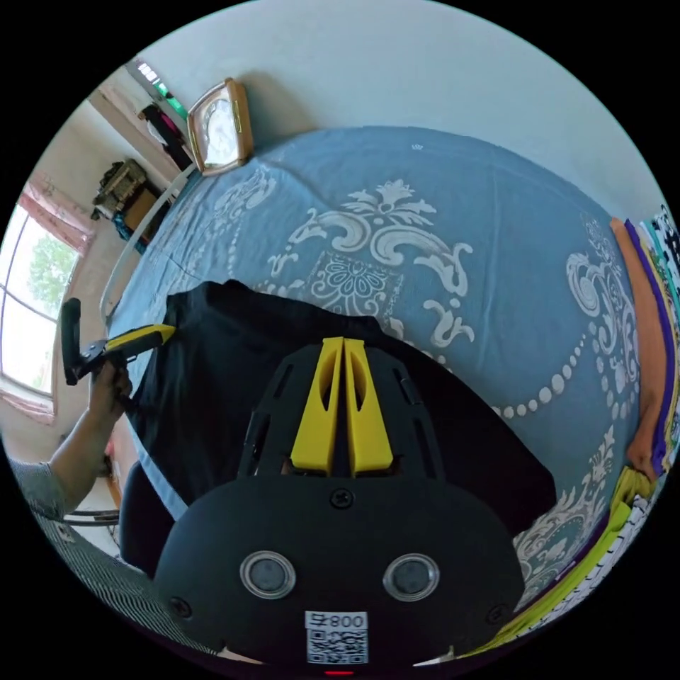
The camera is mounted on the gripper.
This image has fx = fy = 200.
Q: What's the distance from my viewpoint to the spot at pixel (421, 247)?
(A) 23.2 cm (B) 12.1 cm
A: A
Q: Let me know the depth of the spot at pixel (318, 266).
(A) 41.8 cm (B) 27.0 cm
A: B
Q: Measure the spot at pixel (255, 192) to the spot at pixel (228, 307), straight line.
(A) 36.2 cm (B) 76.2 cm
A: A
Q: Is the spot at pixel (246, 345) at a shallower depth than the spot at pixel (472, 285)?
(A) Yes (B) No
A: B
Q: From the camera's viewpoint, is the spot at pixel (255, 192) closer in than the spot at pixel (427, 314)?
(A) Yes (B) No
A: B
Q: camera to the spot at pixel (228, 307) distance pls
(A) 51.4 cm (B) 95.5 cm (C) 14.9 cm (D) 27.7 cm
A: D
